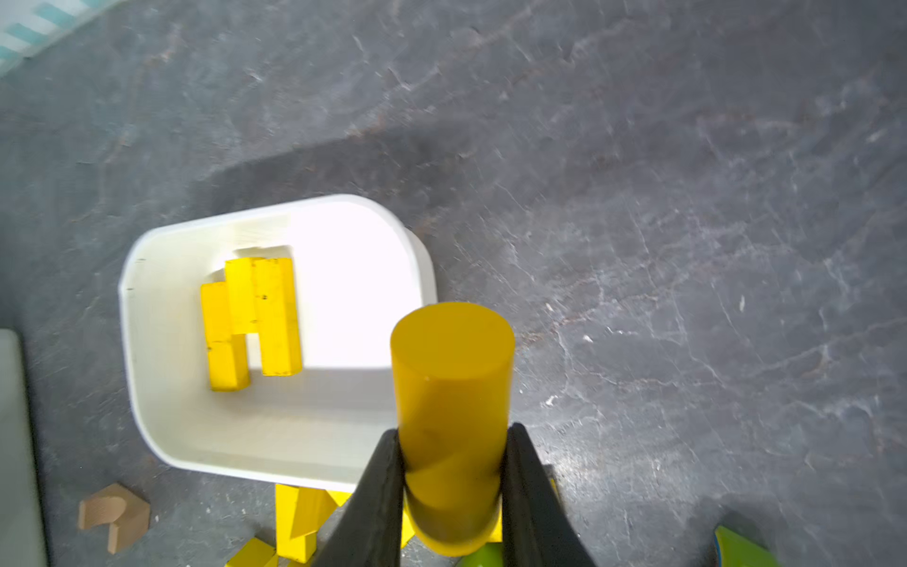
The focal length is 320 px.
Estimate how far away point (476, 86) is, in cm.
22.5
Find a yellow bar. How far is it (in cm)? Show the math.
Location: (228, 367)
Edge pixels: (205, 338), (241, 335)
Apparent size = √((241 − 205)² + (338 − 335)²) = 36 px
Real size ≈ 3.2 cm
Depth = focal length × real size ÷ apparent size = 320 × 3.2 ÷ 36 = 28.4 cm
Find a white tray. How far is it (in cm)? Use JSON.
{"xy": [297, 430], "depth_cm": 25.4}
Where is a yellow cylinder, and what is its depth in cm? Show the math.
Location: (451, 341)
Edge pixels: (398, 429), (506, 429)
Apparent size = 506 − 398 = 108 px
Real size ≈ 2.6 cm
Depth = focal length × real size ÷ apparent size = 320 × 2.6 ÷ 108 = 7.7 cm
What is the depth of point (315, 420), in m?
0.264
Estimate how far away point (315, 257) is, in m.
0.266
